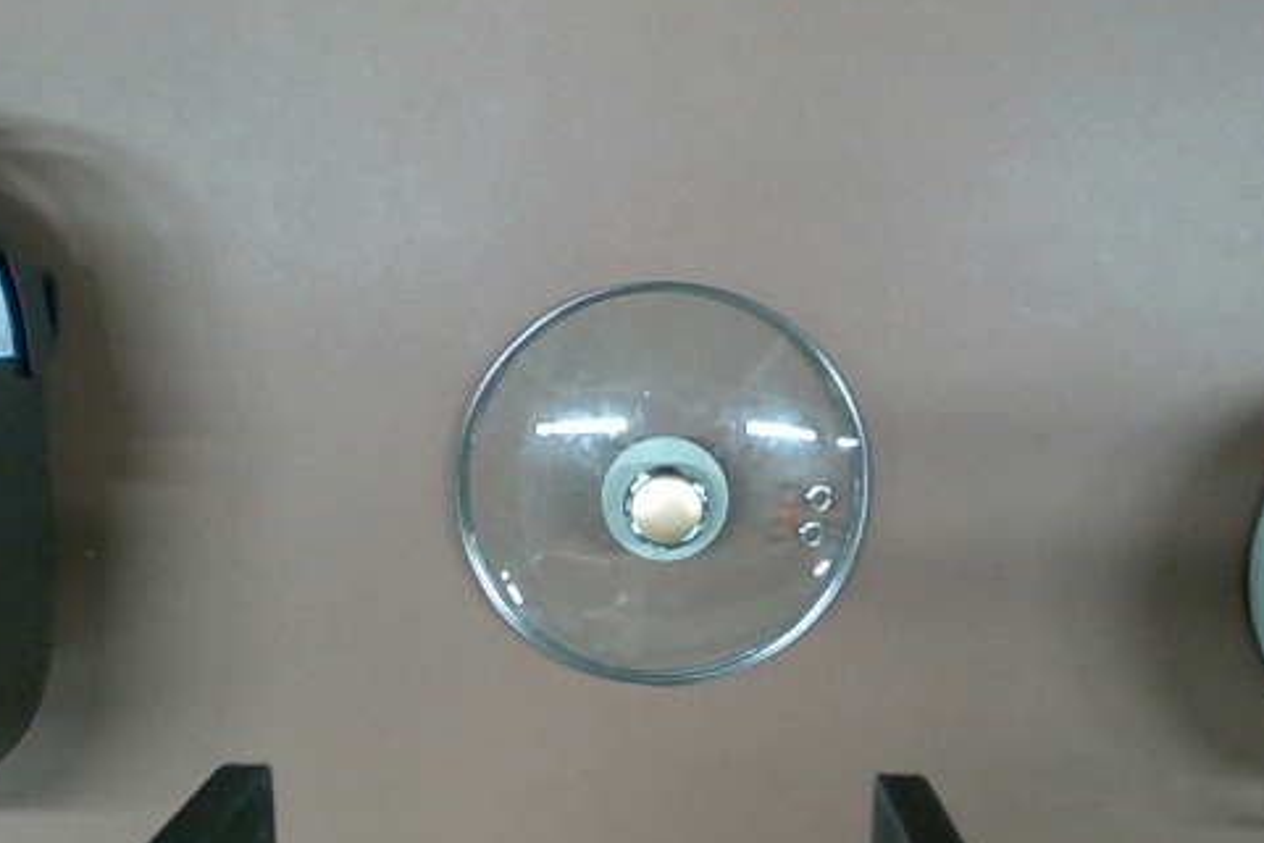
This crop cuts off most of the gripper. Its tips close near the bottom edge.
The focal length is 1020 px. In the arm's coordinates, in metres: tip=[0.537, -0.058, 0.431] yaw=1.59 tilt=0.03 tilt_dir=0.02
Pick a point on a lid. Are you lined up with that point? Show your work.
Lid: at (663, 476)
Where the gripper would land: (620, 473)
Gap right in the image ≈ 0.023 m
Gap up in the image ≈ 0.000 m
Image right, in the arm's axes = (cos(yaw), sin(yaw)) = (cos(1.59), sin(1.59)) = (-0.019, 1.000)
Image up, in the arm's axes = (-sin(yaw), cos(yaw)) = (-1.000, -0.019)
Move = gap right × image right + gap up × image up = 0.023 × (-0.019, 1.000) + 0.000 × (-1.000, -0.019) = (0.000, 0.023) m
Goal = tip + move = (0.537, -0.058) + (0.000, 0.023) = (0.537, -0.035) m
Length of the move = √(0.000² + 0.023²) = 0.023 m
Lined up (within 0.02 m)? 0.023 ≥ 0.02, so no
